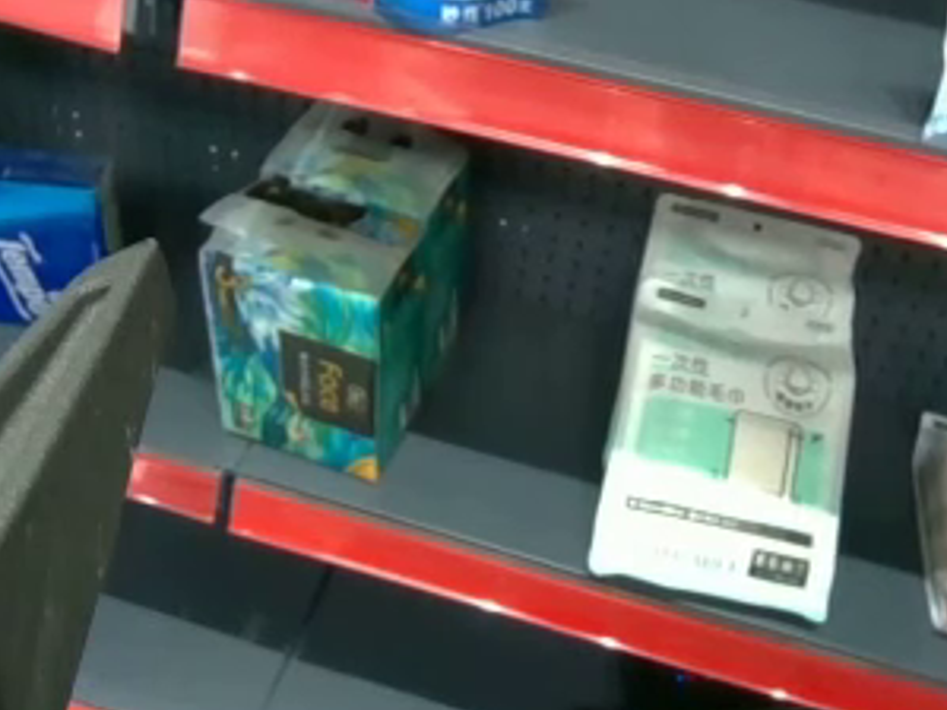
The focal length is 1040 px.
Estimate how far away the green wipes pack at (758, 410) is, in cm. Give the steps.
True span ≈ 17.2 cm
Opposite edges: (622, 386), (846, 427)
Apparent span = √((846 - 622)² + (427 - 386)²) = 228 px
Depth = focal length · true span / apparent span = 1040 · 17.2 / 228 = 78.5 cm
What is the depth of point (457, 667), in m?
1.089
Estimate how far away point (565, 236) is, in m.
0.919
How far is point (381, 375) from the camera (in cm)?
72.8
